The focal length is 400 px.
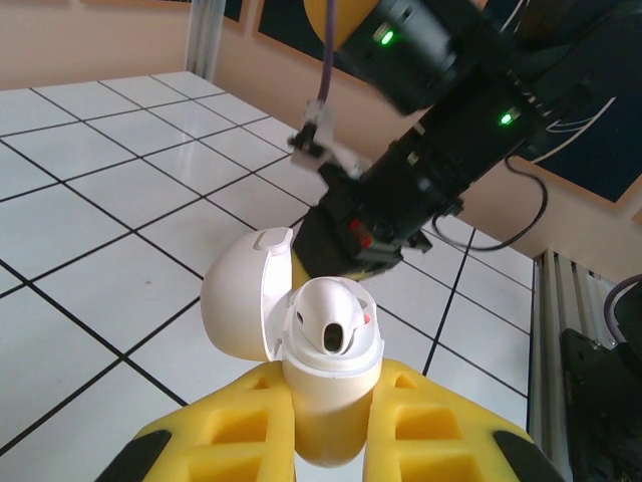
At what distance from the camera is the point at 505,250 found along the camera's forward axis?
601 millimetres

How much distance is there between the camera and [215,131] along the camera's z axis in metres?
0.597

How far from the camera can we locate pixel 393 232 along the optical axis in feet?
0.867

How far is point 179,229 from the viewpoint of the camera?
0.403 meters

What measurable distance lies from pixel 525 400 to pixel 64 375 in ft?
1.268

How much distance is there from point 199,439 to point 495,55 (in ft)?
0.742

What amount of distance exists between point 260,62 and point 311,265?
585 millimetres

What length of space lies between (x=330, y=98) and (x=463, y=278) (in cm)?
40.3

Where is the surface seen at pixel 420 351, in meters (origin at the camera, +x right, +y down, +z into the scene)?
(0.097, 0.104, 0.379)

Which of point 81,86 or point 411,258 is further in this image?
point 81,86

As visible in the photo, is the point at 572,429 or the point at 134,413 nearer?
the point at 134,413

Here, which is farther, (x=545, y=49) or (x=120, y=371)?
(x=120, y=371)

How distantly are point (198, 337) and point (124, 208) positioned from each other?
0.572ft

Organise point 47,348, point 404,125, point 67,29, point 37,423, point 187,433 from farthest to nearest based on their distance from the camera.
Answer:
point 404,125, point 67,29, point 47,348, point 37,423, point 187,433

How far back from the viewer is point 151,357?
287 mm

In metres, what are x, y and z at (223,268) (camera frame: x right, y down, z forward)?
(-0.020, 0.005, 0.083)

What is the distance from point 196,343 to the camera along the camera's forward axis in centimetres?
30.9

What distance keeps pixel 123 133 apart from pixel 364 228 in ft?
1.338

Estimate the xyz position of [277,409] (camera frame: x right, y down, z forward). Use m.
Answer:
(-0.007, 0.029, 0.069)

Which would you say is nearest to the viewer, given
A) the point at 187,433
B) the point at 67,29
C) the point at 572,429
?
the point at 187,433

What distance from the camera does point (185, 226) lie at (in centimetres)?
41.0

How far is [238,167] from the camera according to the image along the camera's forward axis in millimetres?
537

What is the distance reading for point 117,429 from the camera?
0.801ft
